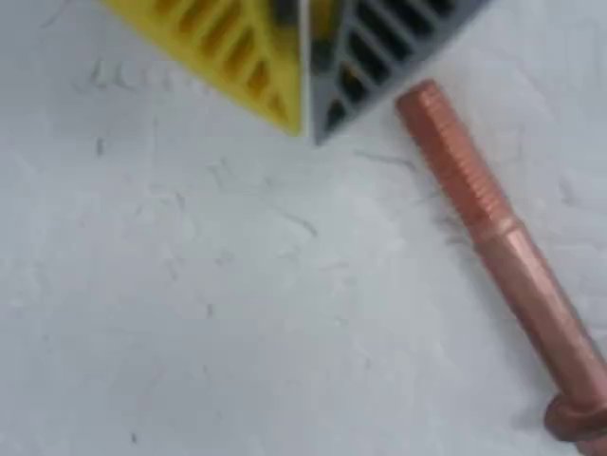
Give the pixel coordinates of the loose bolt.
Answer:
(493, 238)

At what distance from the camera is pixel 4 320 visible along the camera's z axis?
15.0 centimetres
